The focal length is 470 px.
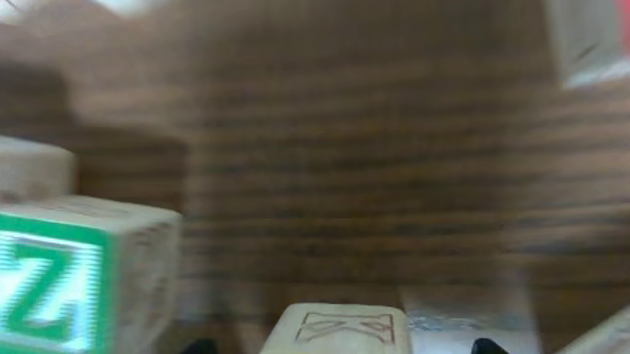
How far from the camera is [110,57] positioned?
119mm

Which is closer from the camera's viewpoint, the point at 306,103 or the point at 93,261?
the point at 93,261

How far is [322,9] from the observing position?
112mm

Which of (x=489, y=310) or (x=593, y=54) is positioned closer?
(x=593, y=54)

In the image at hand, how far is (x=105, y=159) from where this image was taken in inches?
4.75

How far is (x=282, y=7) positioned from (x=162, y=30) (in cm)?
3.0

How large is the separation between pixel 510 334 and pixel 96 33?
0.126 m

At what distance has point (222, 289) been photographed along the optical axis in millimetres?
118

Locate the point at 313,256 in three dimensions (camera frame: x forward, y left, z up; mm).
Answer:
(114, 0, -20)

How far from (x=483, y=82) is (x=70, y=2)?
0.103m

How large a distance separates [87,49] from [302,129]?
0.189 ft

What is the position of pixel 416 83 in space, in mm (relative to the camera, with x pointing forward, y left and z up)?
(109, -24, 22)

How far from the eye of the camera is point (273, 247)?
0.379ft

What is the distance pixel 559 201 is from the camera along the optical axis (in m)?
0.106

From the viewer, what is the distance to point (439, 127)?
109mm

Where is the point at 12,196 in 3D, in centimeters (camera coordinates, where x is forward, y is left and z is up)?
(10.1, 6.4, -0.4)

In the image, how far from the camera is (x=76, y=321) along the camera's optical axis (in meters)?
0.090

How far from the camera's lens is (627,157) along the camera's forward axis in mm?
103

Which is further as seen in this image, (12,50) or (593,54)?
(12,50)

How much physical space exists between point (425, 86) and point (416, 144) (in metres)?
0.014

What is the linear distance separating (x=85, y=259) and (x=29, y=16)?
0.232 ft
